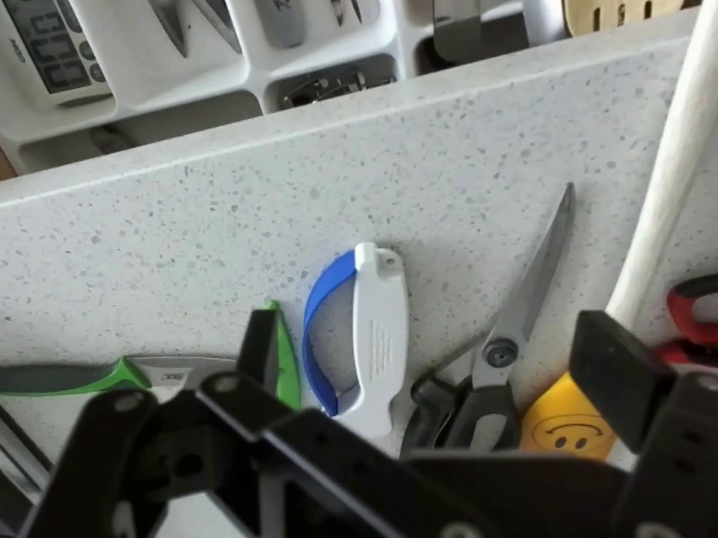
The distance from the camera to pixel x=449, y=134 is 25.1 cm.
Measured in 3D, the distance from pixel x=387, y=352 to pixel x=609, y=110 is 15.9 cm.
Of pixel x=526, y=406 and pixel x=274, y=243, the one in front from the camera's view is pixel x=274, y=243.
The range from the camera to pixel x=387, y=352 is 30.7 cm.
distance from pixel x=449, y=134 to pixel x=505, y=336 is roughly 12.2 cm
